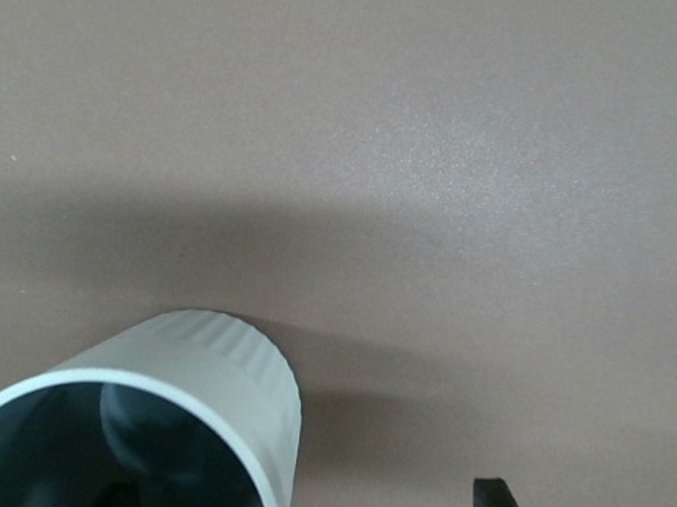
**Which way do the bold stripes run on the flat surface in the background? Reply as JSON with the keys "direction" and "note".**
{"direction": null, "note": "The surface has no stripes; it is a plain brownish-beige."}

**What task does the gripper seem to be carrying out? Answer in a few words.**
Grasping a cup

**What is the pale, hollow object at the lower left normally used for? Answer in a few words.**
Holding drinks

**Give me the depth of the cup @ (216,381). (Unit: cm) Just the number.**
15.6

